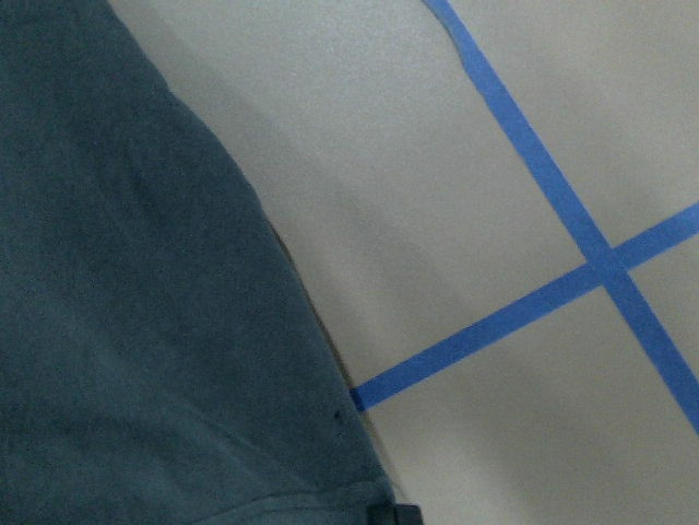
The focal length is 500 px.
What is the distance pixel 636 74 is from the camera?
0.200 meters

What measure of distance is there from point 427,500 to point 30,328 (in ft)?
0.584

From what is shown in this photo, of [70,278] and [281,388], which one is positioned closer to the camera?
[281,388]

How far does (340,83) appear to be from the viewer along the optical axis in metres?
0.229

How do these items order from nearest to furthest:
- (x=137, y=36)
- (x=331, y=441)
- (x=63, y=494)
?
1. (x=331, y=441)
2. (x=63, y=494)
3. (x=137, y=36)

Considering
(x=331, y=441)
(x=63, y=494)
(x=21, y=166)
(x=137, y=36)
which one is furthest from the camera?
(x=137, y=36)

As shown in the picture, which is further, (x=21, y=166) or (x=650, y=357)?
(x=21, y=166)

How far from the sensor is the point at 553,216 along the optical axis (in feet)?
0.657

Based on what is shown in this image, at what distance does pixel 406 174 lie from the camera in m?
0.216

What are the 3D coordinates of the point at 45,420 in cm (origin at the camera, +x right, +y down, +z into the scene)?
(-12.5, 6.6, 20.7)

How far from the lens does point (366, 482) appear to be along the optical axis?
0.174 meters

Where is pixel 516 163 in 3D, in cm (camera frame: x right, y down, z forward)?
(6.7, -4.0, 20.6)

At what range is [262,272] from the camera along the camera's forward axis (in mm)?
203

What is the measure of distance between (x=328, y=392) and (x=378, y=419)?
0.100 ft

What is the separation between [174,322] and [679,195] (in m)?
0.203

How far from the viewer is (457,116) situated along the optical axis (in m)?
0.215

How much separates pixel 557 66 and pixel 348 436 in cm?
16.9

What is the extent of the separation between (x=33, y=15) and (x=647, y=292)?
0.290m

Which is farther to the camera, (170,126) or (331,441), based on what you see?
(170,126)

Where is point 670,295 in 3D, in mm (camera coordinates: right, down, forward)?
(119, 13, 187)

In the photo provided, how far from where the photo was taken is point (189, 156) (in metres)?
0.215

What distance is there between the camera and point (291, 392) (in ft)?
0.624

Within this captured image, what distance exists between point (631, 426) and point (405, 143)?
14.1cm
